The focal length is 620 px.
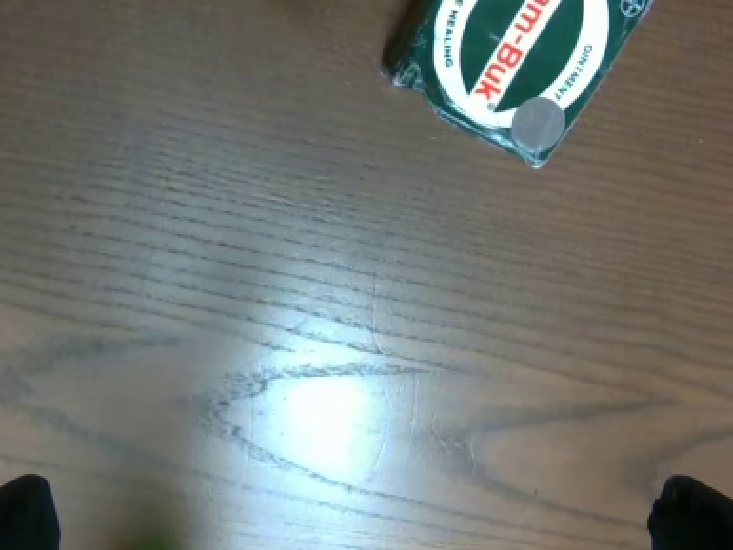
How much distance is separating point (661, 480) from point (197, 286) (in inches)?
9.52

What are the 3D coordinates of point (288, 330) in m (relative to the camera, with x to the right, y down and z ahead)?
(-0.033, 0.023, 0.260)

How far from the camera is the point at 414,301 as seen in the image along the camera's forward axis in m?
0.258

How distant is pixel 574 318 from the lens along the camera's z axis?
265 millimetres

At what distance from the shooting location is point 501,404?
28.1cm

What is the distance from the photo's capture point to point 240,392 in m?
0.271

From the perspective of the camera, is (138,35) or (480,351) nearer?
(138,35)

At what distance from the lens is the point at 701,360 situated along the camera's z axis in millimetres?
277

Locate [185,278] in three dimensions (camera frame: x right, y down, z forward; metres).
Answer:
(-0.073, 0.002, 0.248)

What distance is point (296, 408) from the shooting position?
0.276 metres

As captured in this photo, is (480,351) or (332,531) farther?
(332,531)

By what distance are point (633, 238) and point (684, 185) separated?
0.089 ft

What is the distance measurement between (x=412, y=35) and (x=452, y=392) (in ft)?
0.505

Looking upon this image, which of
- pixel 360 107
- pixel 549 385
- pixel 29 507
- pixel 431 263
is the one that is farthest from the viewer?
pixel 549 385

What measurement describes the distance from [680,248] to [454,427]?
0.404ft

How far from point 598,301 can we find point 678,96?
0.278 ft

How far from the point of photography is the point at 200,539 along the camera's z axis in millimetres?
306

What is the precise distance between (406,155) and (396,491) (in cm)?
16.5

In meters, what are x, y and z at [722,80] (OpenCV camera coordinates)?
(0.129, -0.070, 0.228)

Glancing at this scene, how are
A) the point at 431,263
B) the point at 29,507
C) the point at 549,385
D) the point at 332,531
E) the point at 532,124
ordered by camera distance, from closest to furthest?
the point at 29,507 < the point at 532,124 < the point at 431,263 < the point at 549,385 < the point at 332,531

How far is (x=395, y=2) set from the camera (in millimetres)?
212

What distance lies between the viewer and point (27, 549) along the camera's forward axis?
0.085m

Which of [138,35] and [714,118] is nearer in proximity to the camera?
[138,35]
